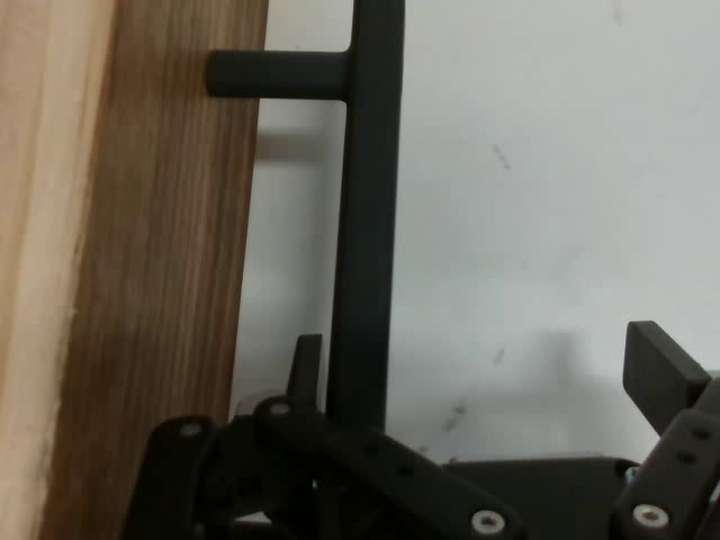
Question: Depth to the handle at <365, 225>, please. (Unit: mm)
Answer: 162 millimetres

Question: Please tell me the depth of the spot at <327, 224> as seen from the camera. (Unit: mm)
Answer: 231 millimetres

Question: Is the spot at <471, 408> nearer the camera than the spot at <433, 493> is?
Answer: No

Question: For this image, is the spot at <676, 209> less than 500 millimetres away from the camera?
Answer: Yes

